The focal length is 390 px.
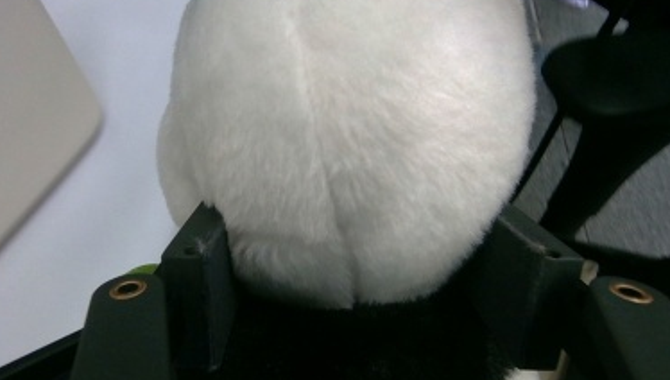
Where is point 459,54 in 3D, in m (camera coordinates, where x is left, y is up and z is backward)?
(-0.023, 0.025, -0.072)

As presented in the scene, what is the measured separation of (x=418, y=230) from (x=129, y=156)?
279 mm

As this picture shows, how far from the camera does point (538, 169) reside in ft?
3.900

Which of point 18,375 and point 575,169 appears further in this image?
point 575,169

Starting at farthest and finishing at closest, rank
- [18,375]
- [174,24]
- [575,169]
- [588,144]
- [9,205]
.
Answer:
[575,169], [588,144], [174,24], [9,205], [18,375]

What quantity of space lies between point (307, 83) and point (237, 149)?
0.76 inches

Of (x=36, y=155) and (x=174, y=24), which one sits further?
(x=174, y=24)

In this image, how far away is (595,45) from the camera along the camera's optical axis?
1.136 ft

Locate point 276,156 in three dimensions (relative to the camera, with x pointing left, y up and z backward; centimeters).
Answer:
(1.1, 0.6, -7.4)

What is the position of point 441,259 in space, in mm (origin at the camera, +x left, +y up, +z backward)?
(-21, -14, -79)

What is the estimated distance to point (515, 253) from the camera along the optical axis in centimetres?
7.8

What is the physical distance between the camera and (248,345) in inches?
3.42

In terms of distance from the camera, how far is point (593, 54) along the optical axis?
342 mm

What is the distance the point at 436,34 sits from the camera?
0.234 ft

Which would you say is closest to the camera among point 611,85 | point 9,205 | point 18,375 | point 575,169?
point 18,375

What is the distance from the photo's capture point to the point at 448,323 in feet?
0.297

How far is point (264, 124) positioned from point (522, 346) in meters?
0.065

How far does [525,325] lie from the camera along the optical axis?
7.4 centimetres

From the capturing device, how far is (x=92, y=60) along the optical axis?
1.109 ft

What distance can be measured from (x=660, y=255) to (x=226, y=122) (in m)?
1.337

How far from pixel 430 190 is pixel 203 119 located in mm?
48

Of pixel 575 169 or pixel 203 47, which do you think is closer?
pixel 203 47
